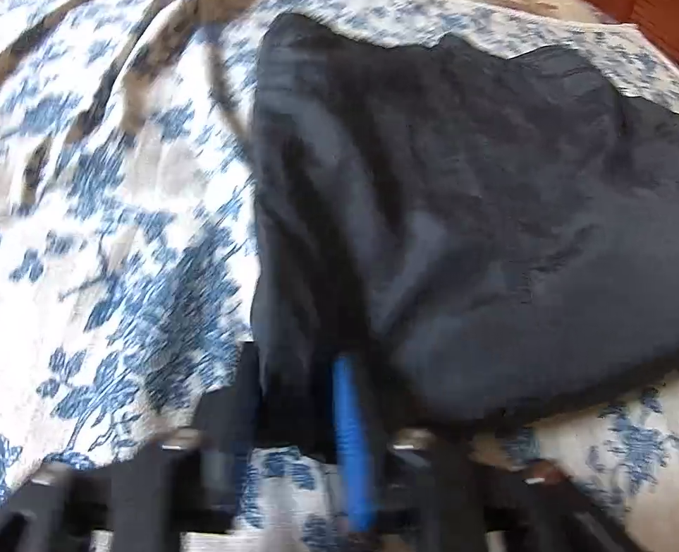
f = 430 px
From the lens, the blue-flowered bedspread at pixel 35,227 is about 0.164 m away.
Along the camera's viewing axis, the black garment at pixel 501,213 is 0.175 m out.
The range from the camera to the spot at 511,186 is 0.190 m.
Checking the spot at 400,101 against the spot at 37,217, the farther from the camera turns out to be the spot at 400,101.
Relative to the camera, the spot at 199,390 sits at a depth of 0.128 m.
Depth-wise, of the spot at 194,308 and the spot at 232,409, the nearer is the spot at 232,409.
